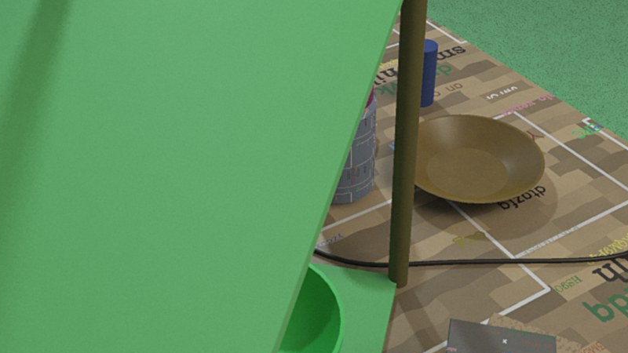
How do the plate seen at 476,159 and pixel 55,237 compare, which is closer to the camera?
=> Pixel 55,237.
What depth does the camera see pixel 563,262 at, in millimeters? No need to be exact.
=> 609 mm.
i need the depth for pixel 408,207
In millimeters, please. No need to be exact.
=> 540 mm.
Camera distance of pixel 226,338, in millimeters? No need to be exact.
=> 205 mm.
